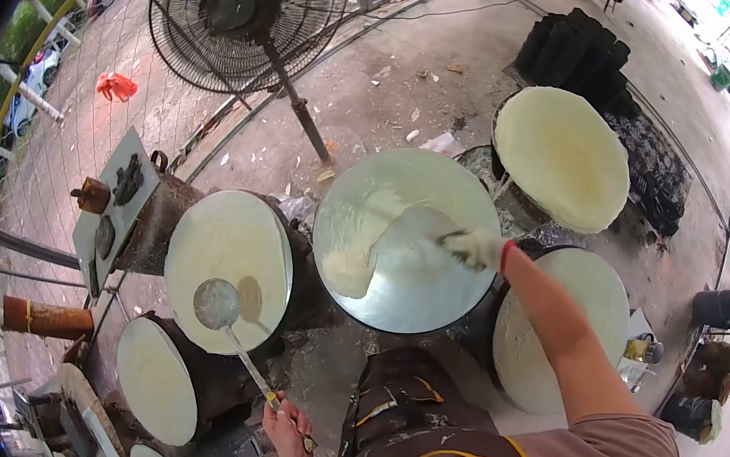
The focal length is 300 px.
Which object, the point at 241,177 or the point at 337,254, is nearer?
the point at 337,254

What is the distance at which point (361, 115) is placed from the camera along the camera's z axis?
5.282ft

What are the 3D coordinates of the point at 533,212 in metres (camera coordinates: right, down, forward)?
(0.524, -0.055, 0.814)

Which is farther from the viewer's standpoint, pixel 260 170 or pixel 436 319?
pixel 260 170

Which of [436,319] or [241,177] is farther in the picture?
[241,177]

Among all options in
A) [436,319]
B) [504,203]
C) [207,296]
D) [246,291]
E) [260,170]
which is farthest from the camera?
[260,170]

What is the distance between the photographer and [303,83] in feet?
5.73

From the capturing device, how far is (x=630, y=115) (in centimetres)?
127.0

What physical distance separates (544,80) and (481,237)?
139.3 centimetres

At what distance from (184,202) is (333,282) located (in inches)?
25.28

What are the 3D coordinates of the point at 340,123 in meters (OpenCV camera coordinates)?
(-0.149, -0.590, 1.595)

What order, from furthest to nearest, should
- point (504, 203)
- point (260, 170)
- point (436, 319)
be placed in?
point (260, 170) → point (504, 203) → point (436, 319)

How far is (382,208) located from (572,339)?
43.1cm

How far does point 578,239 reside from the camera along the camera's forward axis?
1333 millimetres

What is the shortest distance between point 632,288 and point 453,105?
1.63 metres

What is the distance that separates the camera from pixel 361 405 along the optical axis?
0.51 metres

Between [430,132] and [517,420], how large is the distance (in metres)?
1.44

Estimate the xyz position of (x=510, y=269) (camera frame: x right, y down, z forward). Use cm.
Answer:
(24.1, 6.8, 44.6)

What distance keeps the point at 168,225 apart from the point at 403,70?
1.59 meters

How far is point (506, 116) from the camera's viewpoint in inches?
23.61

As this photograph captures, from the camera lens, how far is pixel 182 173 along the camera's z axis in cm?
178.9

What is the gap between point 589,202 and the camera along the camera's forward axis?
519mm

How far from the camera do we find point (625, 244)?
132.0 cm
